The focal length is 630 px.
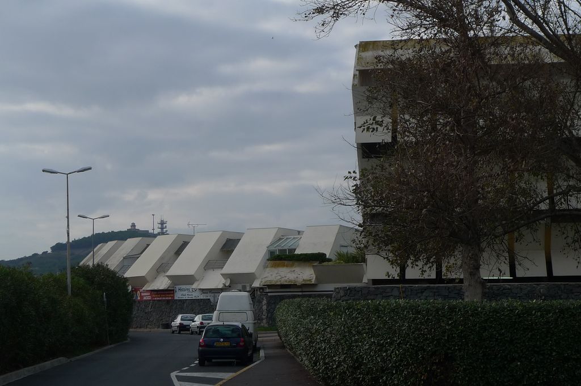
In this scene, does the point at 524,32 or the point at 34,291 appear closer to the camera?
the point at 524,32

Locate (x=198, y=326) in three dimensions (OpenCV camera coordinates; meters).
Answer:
(-7.22, 10.49, 49.00)

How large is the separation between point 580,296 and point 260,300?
29904mm

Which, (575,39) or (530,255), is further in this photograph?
(530,255)

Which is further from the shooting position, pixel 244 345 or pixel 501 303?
pixel 244 345

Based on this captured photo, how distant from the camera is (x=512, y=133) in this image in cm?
1247

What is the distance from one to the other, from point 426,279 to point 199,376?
14.4m

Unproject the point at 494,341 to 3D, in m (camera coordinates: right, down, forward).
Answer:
(3.00, 2.19, 9.21)

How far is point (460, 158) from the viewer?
12195 mm

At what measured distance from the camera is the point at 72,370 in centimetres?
2055

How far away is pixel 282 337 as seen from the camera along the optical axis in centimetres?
2583

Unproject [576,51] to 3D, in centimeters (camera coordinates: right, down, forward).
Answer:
(564, -280, 1236)

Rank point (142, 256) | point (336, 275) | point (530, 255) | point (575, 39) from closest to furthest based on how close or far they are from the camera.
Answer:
1. point (575, 39)
2. point (530, 255)
3. point (336, 275)
4. point (142, 256)

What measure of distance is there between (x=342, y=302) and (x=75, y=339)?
1846cm

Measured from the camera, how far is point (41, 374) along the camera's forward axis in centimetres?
1936

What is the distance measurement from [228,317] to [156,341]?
13.5m

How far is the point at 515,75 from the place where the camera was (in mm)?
13336

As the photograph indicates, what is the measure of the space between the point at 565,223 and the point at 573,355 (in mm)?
12913

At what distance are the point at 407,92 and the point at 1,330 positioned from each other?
13.0 metres

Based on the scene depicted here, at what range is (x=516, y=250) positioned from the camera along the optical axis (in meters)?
26.7

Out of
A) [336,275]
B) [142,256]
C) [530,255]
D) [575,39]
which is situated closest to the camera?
[575,39]

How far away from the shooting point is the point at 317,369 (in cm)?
1286

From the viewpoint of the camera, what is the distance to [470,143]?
13078 mm
